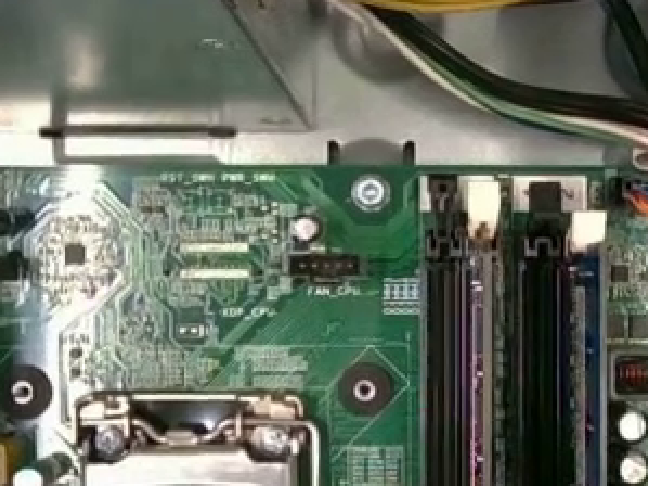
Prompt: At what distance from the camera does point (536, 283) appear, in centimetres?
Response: 18

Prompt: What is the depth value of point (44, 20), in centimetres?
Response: 12

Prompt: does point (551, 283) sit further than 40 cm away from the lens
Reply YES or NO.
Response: NO.

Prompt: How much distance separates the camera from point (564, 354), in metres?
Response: 0.17

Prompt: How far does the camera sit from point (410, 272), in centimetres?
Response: 19

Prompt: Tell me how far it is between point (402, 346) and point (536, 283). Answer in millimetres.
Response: 33

